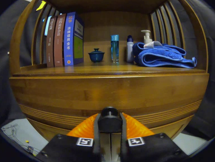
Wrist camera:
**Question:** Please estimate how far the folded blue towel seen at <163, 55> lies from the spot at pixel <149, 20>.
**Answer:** 0.429 metres.

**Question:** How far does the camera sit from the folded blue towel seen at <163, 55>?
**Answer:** 0.183 metres.

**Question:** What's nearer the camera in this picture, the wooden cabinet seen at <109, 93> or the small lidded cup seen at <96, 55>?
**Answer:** The wooden cabinet.

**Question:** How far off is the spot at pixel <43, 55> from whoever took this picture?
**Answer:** 0.286 metres.

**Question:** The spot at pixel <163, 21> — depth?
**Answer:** 0.288 metres.

